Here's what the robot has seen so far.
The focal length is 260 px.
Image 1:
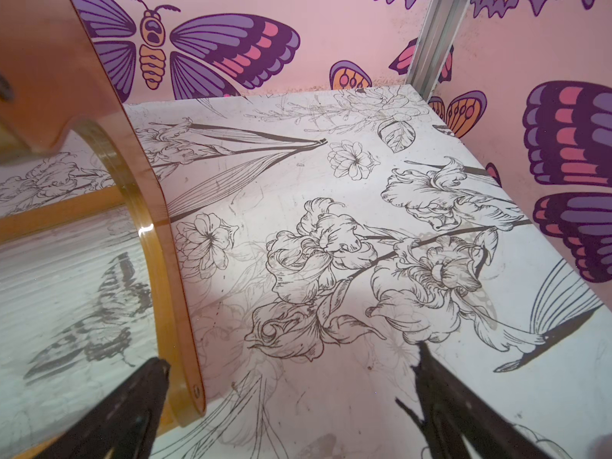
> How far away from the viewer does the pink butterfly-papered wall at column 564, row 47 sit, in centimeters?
Around 25.2 cm
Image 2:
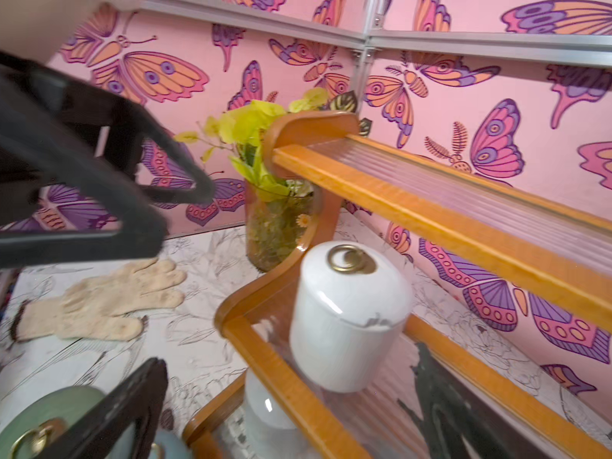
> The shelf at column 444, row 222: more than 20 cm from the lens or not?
No
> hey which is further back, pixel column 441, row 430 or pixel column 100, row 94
Pixel column 100, row 94
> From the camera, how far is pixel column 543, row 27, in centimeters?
Around 39.5 cm
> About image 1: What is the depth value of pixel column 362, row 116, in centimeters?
Around 34.7 cm
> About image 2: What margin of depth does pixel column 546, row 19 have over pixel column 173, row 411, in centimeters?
Around 10.1 cm
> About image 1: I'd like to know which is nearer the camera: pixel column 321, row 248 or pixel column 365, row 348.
Pixel column 365, row 348
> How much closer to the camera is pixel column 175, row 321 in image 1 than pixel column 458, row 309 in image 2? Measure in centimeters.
37.3 cm
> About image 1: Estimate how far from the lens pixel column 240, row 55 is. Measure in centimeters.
Around 36.4 cm
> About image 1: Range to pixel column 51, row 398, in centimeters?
Around 14.5 cm
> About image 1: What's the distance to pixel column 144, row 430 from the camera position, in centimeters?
Around 8.0 cm
